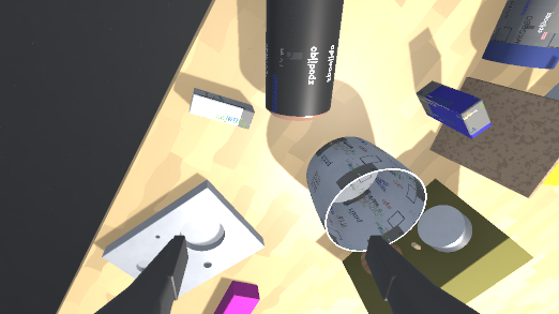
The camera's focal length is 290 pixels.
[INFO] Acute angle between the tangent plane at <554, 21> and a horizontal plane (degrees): 26
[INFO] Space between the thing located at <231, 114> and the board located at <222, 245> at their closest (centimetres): 7.0
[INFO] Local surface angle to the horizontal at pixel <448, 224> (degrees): 90
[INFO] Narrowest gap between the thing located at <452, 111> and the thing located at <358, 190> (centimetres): 5.3
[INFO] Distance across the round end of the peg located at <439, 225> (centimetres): 4.5
